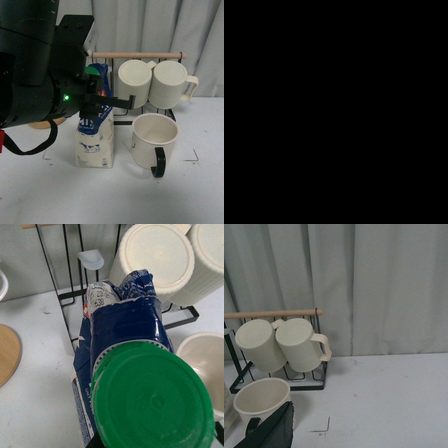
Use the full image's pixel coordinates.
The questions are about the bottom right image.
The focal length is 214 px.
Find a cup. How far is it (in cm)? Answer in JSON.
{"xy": [260, 398], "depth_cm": 41.8}
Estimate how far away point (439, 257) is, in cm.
46.8
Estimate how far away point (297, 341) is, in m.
0.406
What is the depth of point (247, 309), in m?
0.540
